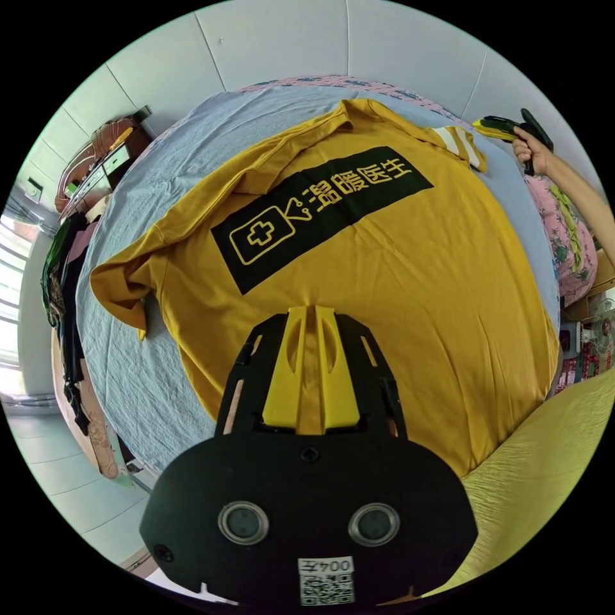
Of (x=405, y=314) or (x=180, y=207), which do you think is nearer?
(x=405, y=314)

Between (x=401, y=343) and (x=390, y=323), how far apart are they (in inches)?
1.09

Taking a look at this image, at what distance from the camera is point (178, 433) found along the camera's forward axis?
0.20m

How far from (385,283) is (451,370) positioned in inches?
5.73

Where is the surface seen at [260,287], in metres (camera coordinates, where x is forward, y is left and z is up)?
(0.217, 0.060, 0.031)

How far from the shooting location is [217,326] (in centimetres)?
21.2

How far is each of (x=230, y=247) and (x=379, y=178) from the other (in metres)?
0.26

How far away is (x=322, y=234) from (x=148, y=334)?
1.031 feet

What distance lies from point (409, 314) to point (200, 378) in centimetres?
26.5

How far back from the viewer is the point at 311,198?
0.751 ft

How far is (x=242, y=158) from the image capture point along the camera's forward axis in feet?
0.76

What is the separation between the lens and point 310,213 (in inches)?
8.95

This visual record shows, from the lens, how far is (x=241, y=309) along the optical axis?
21.4 centimetres

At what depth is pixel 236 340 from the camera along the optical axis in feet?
0.68

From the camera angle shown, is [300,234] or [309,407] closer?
[309,407]

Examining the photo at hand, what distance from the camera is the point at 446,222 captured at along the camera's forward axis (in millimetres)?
212

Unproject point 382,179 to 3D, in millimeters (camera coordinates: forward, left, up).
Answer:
(230, -119, 215)

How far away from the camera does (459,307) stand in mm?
194

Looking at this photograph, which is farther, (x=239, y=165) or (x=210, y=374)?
(x=239, y=165)

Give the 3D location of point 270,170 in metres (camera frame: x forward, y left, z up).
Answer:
(0.224, 0.059, 0.218)

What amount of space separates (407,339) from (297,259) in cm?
16.5
